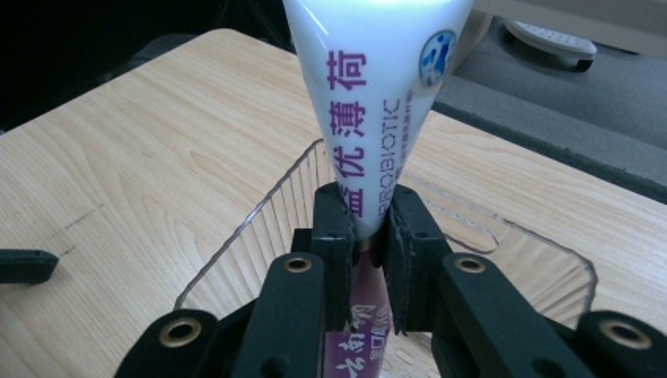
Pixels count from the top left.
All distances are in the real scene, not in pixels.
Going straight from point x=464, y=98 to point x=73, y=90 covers 144.9 cm.
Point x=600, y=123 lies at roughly 122.5 cm from the camera.
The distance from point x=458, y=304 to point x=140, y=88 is 39.7 cm.
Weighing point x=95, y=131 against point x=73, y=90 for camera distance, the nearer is point x=95, y=131.
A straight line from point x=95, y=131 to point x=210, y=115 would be 10.6 cm long.
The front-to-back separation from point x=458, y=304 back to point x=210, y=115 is 27.2 cm.
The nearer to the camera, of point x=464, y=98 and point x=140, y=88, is point x=140, y=88.
